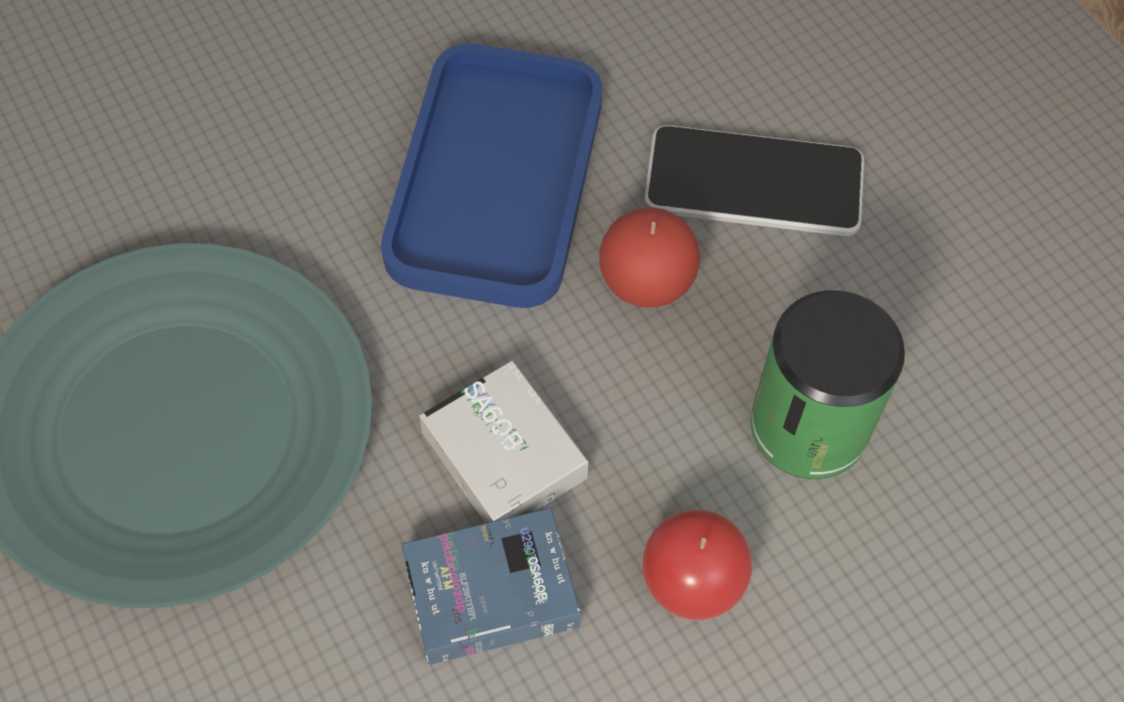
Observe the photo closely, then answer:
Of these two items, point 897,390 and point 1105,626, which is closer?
point 1105,626

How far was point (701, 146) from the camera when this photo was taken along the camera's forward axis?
3.326 ft

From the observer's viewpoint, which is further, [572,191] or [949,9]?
[949,9]

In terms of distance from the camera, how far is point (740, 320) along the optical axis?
95.9 cm

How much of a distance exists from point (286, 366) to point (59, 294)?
15.3 centimetres

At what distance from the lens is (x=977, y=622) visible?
2.841 ft

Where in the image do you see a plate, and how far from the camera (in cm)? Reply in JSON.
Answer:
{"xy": [176, 425], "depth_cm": 91.5}

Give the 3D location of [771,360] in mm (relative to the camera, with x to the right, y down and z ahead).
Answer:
(118, 5, 837)

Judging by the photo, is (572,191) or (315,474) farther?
(572,191)

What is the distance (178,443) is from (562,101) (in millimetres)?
355

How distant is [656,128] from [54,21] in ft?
1.45

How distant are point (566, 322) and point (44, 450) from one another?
33.3cm

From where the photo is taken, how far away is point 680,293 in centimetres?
93.5

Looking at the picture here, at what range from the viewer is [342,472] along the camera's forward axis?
0.89m

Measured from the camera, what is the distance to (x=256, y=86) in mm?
1044

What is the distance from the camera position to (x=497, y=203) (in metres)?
1.00

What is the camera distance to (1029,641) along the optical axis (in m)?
0.86

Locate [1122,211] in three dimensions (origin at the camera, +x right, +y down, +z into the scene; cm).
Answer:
(38.0, -9.4, 100.3)

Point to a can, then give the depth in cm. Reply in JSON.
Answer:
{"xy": [825, 383], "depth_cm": 81.5}
